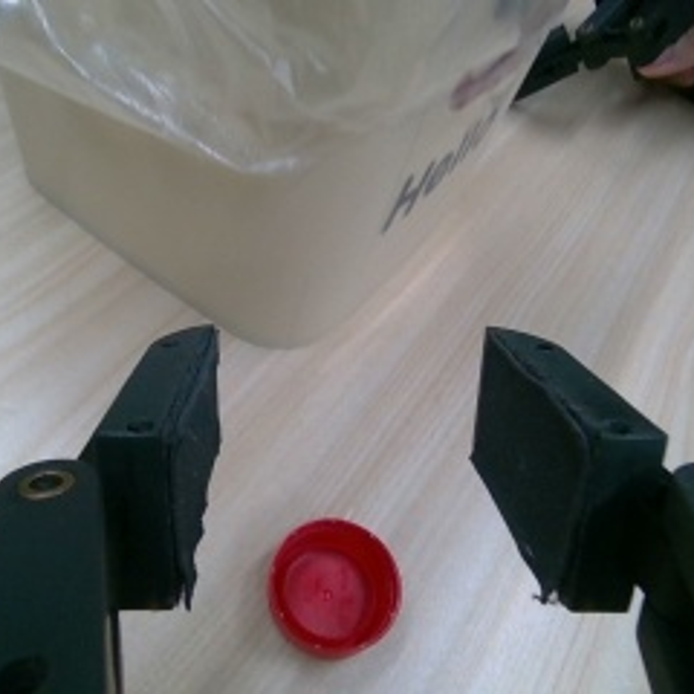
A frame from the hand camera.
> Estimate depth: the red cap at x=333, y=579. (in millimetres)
166 mm.
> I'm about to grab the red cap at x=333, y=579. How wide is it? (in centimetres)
3.2 cm.
